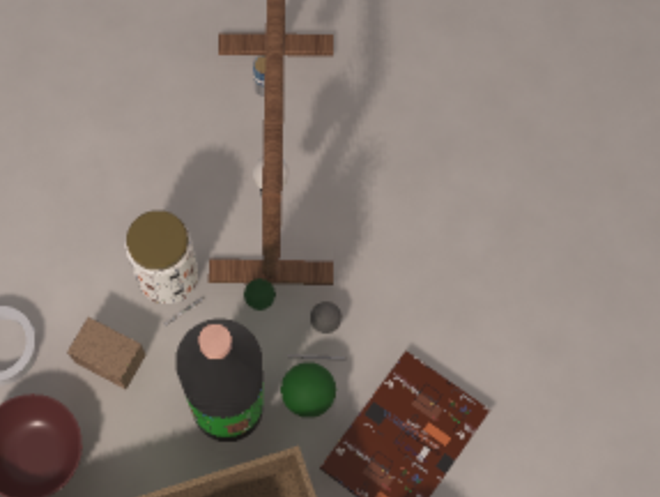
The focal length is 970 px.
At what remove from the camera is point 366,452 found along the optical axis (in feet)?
3.790

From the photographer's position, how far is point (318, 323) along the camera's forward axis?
119.1 cm

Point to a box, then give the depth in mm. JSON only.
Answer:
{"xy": [106, 353], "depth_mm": 1137}

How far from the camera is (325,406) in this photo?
1.139 meters

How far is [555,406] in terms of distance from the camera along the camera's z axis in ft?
3.959

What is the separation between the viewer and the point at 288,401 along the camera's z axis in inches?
44.82

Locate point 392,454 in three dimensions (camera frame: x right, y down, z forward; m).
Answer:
(0.073, 0.245, 1.156)

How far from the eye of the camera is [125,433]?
115.9 cm

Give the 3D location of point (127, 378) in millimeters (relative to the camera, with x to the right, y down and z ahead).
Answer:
(-247, 159, 1158)

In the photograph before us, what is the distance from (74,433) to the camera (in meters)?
1.130

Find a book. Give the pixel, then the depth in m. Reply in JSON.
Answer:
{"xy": [405, 440], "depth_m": 1.163}

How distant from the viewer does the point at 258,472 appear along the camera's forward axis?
3.591 feet
